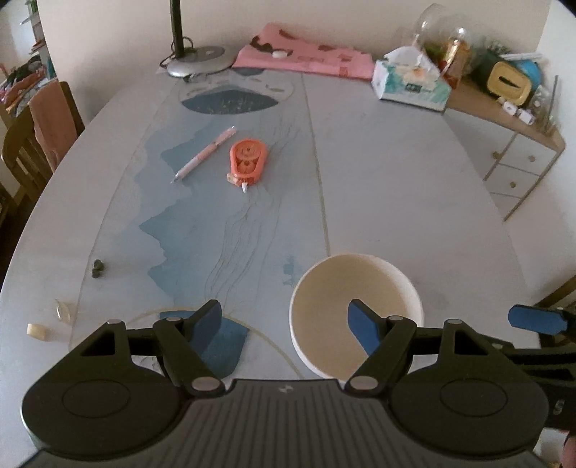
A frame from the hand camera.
So how far away from us is the spot at [194, 63] in this picture in mm? Tell me briefly. Around 530 millimeters.
Please report the distance between the lens and the spot at [257, 287]. Use mm. Tell me briefly. It's 275 millimeters away.
Looking at this photo, what's the depth of the spot at [233, 25] in mm? Tell me briefly. The depth is 623 millimeters.
Camera-to-spot at [199, 64] range in mm? Tell me briefly. I'd say 530 millimeters.
